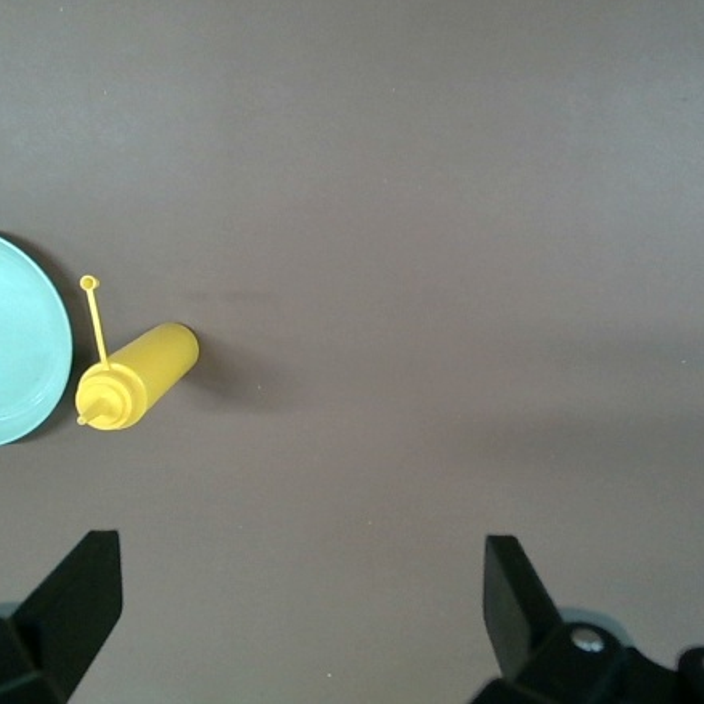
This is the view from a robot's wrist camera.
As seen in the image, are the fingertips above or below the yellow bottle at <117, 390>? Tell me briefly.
The fingertips appear below the yellow bottle at <117, 390> in the image.
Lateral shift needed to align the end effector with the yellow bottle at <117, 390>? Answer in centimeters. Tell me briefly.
Should be 13.8 cm to the left.
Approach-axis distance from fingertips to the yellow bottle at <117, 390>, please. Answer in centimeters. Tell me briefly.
24.3 cm along the approach axis.
